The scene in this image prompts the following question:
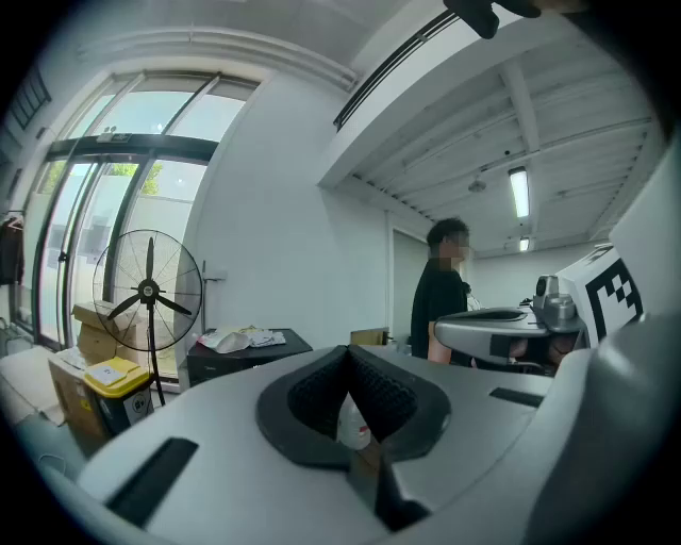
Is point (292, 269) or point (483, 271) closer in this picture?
point (292, 269)

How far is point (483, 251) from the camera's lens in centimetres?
417.9

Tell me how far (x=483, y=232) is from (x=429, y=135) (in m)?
3.19

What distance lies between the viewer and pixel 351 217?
1928 mm

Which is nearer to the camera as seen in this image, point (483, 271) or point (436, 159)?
point (436, 159)

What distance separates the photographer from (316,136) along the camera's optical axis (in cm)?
171.9

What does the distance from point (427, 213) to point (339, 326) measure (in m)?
2.52

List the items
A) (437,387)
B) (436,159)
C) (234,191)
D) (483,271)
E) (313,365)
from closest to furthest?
(437,387), (313,365), (234,191), (436,159), (483,271)

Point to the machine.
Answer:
(246, 357)

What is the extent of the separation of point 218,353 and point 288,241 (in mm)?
1128

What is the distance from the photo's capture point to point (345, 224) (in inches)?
73.28

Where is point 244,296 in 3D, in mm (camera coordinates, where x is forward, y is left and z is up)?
(1217, 827, -221)

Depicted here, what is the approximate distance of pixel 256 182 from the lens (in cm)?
132.3

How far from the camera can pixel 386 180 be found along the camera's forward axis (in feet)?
6.46

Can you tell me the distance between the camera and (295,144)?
61.27 inches

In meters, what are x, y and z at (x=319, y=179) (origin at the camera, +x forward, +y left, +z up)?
(1.649, 0.258, 1.017)

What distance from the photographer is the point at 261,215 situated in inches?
52.71

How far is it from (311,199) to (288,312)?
1185 mm
